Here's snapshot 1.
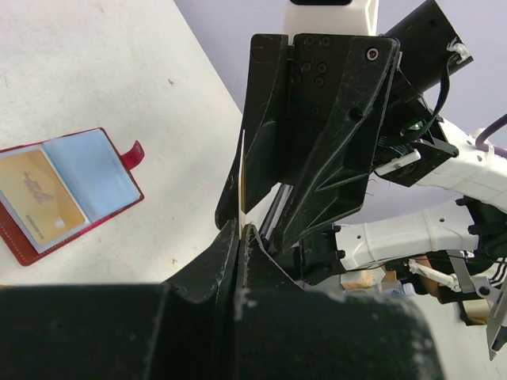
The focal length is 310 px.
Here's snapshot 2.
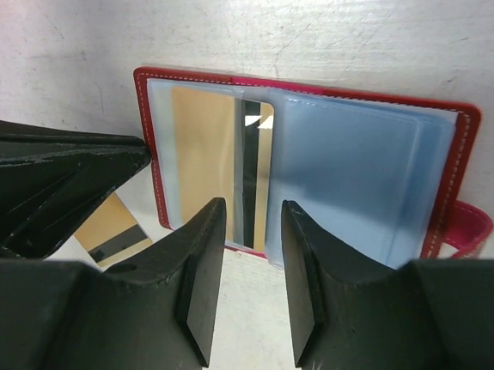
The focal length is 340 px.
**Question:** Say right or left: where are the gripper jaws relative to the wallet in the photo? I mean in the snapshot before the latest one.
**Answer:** right

